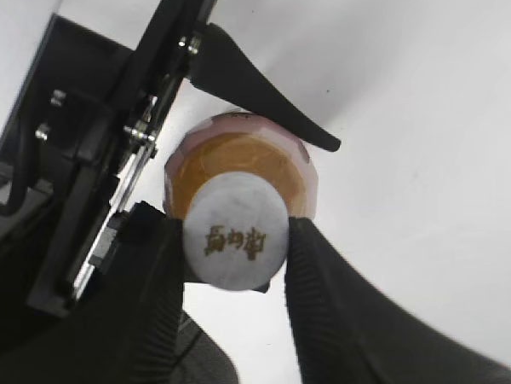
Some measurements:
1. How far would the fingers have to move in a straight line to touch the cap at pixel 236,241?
1.2 cm
